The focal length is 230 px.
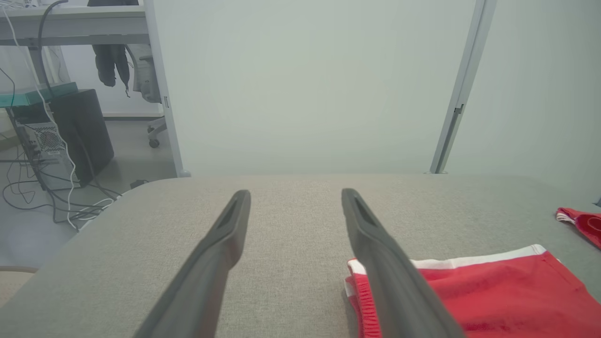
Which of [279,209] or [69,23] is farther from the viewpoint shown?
[69,23]

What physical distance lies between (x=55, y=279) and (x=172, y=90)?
0.64 metres

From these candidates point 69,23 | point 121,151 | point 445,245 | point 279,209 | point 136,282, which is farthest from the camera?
point 121,151

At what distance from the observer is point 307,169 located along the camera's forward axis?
0.91m

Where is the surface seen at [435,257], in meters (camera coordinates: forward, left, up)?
(0.317, -0.187, -0.109)

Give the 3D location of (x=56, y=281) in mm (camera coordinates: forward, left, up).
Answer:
(280, 315, -132)

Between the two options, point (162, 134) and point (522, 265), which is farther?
point (162, 134)

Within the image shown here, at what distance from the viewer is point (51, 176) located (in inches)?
45.11

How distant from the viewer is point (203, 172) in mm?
891

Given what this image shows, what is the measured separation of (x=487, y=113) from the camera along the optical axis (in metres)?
0.85

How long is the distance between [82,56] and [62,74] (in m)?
0.34

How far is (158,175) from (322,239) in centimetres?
152.0

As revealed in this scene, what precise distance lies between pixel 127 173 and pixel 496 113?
6.617 ft

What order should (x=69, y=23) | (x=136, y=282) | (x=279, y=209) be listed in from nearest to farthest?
1. (x=136, y=282)
2. (x=279, y=209)
3. (x=69, y=23)

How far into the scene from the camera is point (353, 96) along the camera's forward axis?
2.610 ft

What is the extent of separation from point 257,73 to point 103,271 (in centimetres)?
65.6

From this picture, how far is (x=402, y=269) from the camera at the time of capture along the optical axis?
6.6cm

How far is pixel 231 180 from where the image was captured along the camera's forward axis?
20.54 inches

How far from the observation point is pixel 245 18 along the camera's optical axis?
0.67m

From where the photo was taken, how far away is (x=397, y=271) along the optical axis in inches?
2.57

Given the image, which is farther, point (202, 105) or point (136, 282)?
point (202, 105)

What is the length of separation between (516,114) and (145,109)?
10.546 ft

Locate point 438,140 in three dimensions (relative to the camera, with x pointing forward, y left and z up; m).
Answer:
(0.889, -0.533, 0.152)
